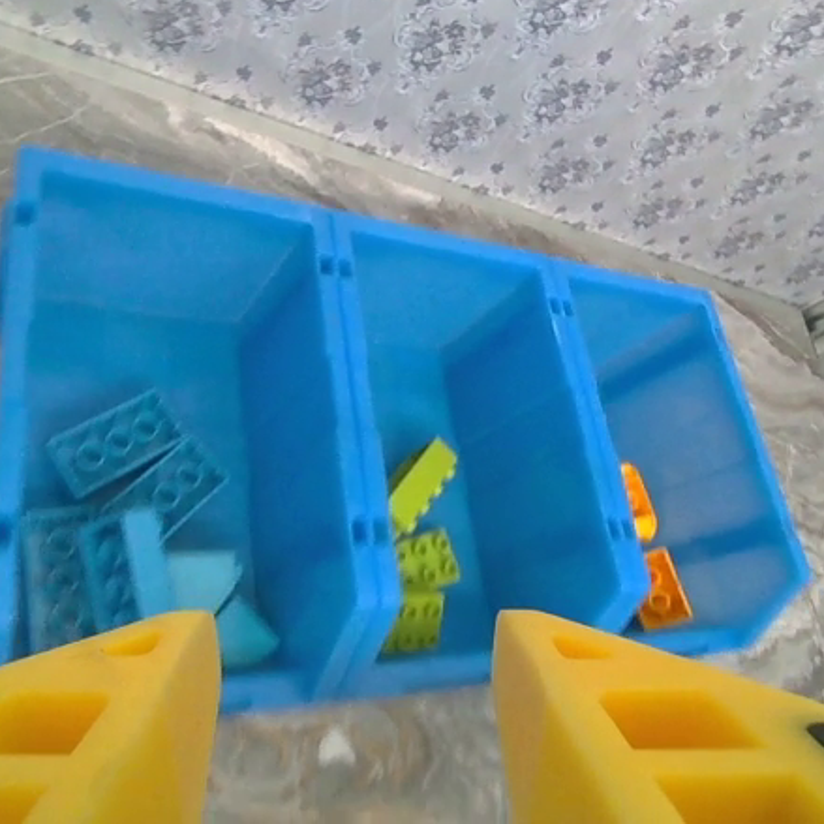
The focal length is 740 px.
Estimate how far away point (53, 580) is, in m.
0.331
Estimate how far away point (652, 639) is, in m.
0.443
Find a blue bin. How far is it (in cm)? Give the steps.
Pixel: (676, 406)
Edge pixels: (659, 283), (726, 651)
Size in the image = sqrt((726 - 659)^2 + (651 - 283)^2) = 374 px
Physical size: about 24.2 cm
Depth = focal length * physical size / size in the image = 740 * 24.2 / 374 = 47.9 cm
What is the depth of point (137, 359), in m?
0.422
